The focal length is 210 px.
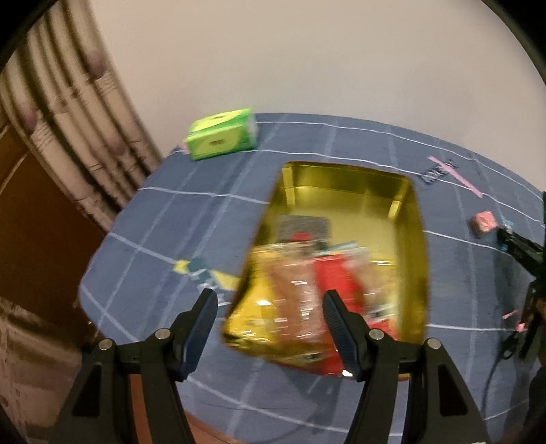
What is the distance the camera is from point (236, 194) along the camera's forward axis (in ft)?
1.055

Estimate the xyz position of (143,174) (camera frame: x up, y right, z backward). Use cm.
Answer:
(26.6, -54.2, -76.5)

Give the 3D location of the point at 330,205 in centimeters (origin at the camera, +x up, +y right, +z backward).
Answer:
(4.2, 8.5, -27.9)

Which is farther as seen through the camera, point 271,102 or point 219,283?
point 271,102

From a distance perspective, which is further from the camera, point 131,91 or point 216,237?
point 131,91

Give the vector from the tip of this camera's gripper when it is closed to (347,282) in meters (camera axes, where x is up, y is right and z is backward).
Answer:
(-0.006, 0.067, -0.036)

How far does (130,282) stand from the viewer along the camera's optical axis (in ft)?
0.874

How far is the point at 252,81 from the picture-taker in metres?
0.426

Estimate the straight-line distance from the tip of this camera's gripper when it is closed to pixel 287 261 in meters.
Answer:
0.052

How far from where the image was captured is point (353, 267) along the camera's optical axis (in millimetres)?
167

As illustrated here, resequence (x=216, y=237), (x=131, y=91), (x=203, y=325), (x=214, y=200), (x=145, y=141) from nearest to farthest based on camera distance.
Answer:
(x=203, y=325), (x=216, y=237), (x=214, y=200), (x=131, y=91), (x=145, y=141)

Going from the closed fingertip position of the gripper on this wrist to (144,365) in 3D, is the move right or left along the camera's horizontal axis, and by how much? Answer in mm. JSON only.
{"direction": "left", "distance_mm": 41}

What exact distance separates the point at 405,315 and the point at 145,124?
38.39 inches

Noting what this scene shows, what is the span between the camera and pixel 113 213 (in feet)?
2.214

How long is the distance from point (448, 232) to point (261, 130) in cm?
41.6

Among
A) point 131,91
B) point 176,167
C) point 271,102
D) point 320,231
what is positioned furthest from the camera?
point 131,91

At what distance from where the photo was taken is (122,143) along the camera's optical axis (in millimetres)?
618

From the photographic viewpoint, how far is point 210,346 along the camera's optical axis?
20.0 centimetres

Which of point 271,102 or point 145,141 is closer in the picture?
point 271,102

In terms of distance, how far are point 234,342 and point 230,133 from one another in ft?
1.145

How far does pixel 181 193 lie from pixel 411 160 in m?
0.437

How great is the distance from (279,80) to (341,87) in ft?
0.478

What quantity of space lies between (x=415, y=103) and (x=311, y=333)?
1.639 ft

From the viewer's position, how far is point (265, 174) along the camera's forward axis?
1.113 ft

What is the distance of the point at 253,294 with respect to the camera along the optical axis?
0.183 meters

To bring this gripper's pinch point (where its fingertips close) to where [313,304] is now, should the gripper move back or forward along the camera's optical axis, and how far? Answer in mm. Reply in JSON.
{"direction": "forward", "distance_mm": 29}

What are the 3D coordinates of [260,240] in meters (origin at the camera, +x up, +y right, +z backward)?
(-0.005, -0.009, -0.222)
